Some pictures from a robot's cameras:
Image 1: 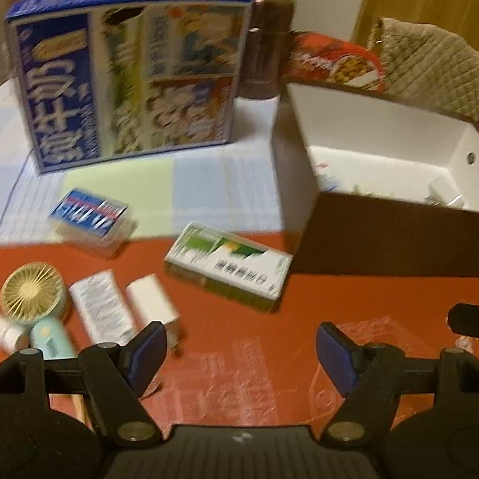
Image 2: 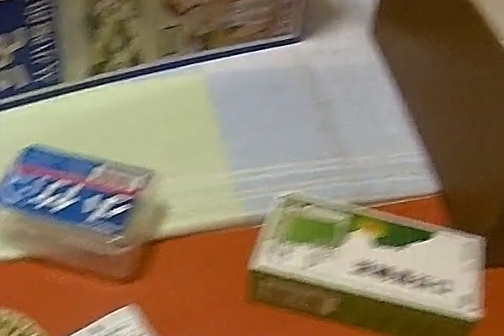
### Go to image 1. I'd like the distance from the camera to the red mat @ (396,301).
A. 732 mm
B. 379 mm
B

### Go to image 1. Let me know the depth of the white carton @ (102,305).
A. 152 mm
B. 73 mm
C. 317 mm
C

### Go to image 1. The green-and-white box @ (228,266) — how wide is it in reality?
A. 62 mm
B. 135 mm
A

